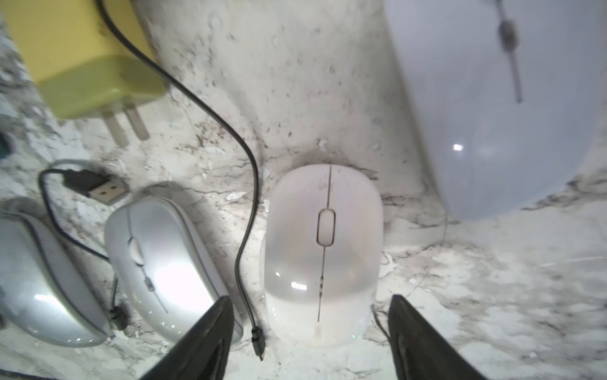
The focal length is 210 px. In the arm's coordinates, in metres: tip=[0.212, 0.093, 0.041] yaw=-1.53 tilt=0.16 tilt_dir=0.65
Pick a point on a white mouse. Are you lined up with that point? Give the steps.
White mouse: pixel (323, 254)
Where the gripper would land: (307, 296)
Gap right in the picture ≈ 0.007 m
Gap up in the picture ≈ 0.021 m
Picture right, in the arm's axes = (cos(yaw), sin(yaw)) = (cos(-1.53), sin(-1.53)) = (0.041, -0.999)
Picture up, in the arm's axes = (-sin(yaw), cos(yaw)) = (0.999, 0.041)
Move = gap right × picture right + gap up × picture up = 0.007 × (0.041, -0.999) + 0.021 × (0.999, 0.041) = (0.021, -0.006) m
Goal = tip + move = (0.212, 0.093) + (0.021, -0.006) = (0.233, 0.087) m
Length of the move = √(0.021² + (-0.006)²) = 0.022 m
Lined up (within 0.02 m)? 0.022 ≥ 0.02, so no
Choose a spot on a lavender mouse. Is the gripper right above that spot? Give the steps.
Lavender mouse: pixel (492, 114)
Where the gripper would land: (307, 296)
Gap right in the picture ≈ 0.064 m
Gap up in the picture ≈ 0.078 m
Picture right, in the arm's axes = (cos(yaw), sin(yaw)) = (cos(-1.53), sin(-1.53)) = (0.041, -0.999)
Picture up, in the arm's axes = (-sin(yaw), cos(yaw)) = (0.999, 0.041)
Move = gap right × picture right + gap up × picture up = 0.064 × (0.041, -0.999) + 0.078 × (0.999, 0.041) = (0.081, -0.061) m
Goal = tip + move = (0.212, 0.093) + (0.081, -0.061) = (0.293, 0.032) m
Length of the move = √(0.081² + (-0.061)²) = 0.101 m
Lined up (within 0.02 m)? 0.101 ≥ 0.02, so no
